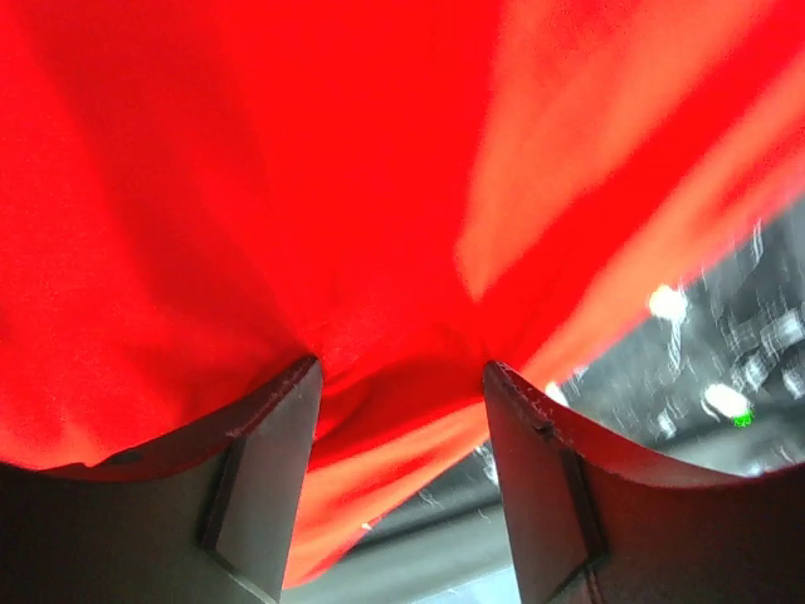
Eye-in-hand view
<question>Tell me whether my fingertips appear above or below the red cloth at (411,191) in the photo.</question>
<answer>The fingertips appear below the red cloth at (411,191) in the photo.</answer>
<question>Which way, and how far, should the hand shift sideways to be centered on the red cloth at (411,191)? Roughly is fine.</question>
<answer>Best guess: 4mm to the right.</answer>
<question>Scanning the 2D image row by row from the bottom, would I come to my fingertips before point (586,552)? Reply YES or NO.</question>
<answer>NO.</answer>
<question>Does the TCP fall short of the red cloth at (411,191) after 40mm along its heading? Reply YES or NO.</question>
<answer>NO</answer>
